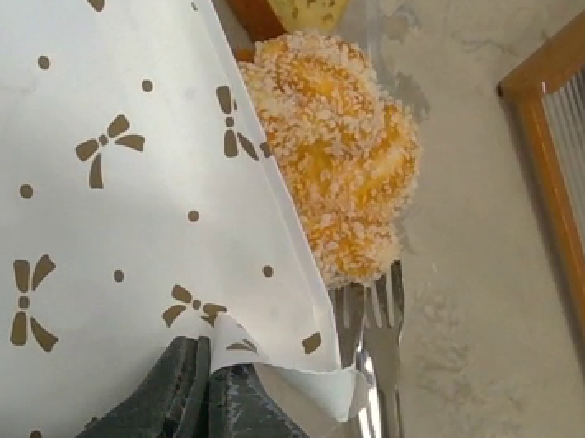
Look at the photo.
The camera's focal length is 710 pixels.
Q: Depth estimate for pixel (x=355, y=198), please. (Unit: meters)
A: 0.312
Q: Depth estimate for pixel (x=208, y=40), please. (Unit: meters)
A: 0.146
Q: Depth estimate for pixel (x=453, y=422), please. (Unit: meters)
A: 0.489
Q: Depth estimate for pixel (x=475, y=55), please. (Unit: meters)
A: 0.488
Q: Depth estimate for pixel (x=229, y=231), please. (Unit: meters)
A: 0.148
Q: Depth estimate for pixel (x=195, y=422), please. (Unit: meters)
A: 0.108
